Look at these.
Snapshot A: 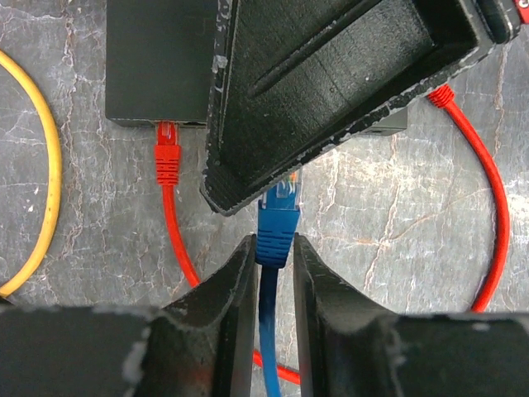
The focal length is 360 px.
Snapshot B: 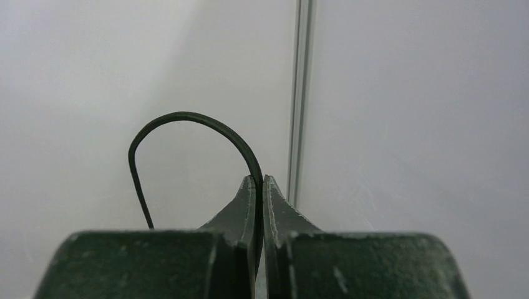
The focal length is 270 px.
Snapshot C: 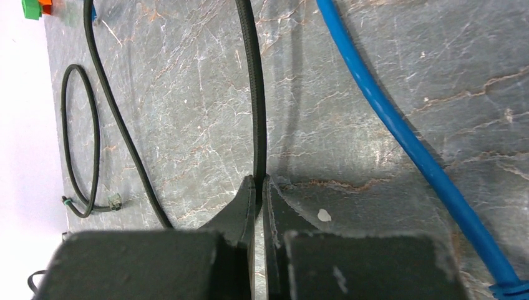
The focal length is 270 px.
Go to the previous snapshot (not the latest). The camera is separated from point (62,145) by fifty centimetres.
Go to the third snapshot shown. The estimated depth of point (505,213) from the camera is nine centimetres.
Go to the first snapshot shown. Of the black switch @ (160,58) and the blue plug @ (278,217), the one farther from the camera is the black switch.
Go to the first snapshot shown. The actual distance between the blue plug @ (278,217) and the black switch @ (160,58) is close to twelve centimetres.
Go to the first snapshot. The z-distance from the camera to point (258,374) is twenty-one centimetres.
